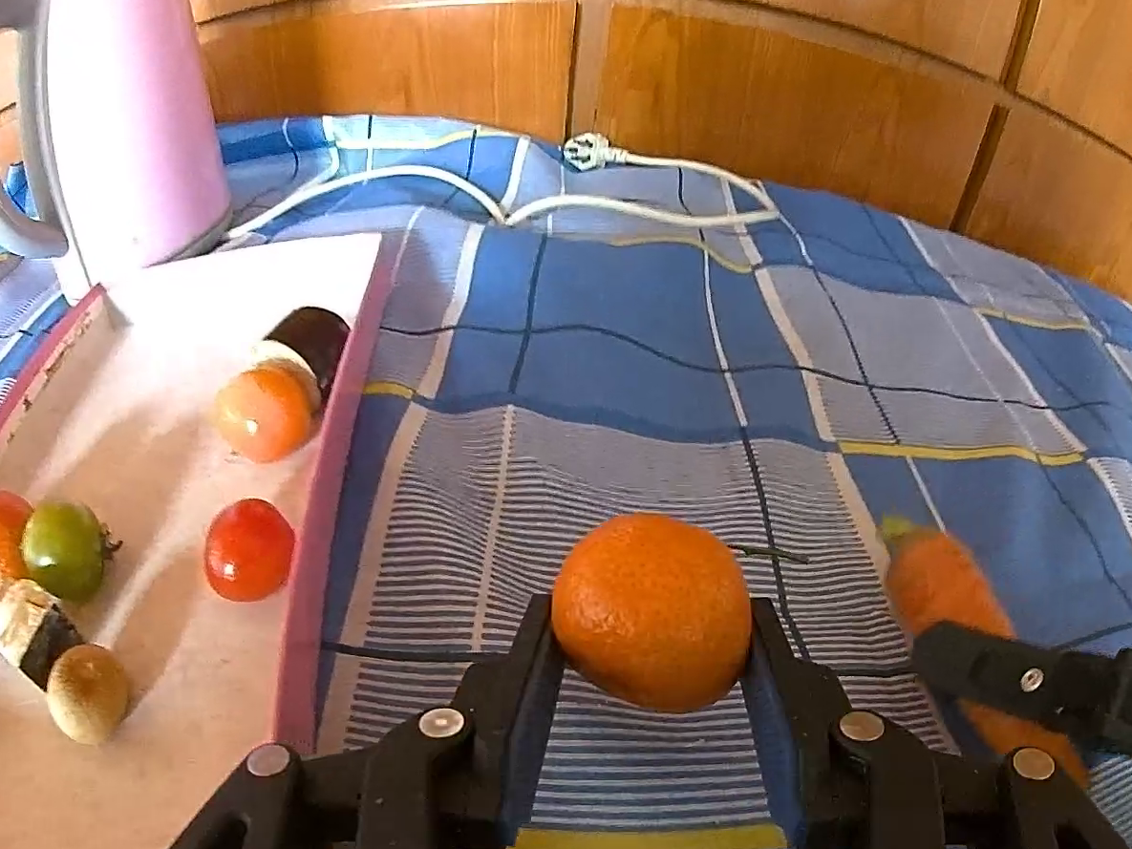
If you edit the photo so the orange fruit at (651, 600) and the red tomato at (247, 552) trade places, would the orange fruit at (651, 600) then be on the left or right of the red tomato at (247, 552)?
Left
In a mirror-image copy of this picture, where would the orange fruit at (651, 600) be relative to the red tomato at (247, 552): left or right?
Left
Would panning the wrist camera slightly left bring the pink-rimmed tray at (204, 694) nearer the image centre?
Yes
